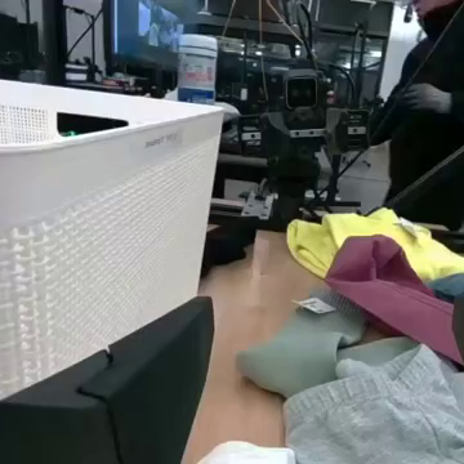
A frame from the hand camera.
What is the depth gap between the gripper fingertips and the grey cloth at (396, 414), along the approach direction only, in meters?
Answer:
approx. 0.139 meters
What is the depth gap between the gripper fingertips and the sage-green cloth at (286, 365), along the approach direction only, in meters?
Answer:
approx. 0.197 meters
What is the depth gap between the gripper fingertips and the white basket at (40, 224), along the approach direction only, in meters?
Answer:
approx. 0.031 meters
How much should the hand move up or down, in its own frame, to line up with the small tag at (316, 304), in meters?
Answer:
down: 0.188 meters
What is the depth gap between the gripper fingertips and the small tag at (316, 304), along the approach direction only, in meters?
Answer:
approx. 0.339 meters
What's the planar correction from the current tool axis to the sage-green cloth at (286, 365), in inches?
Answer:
left: 0.6 inches / down: 6.6 inches
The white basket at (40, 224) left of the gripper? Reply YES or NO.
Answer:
YES
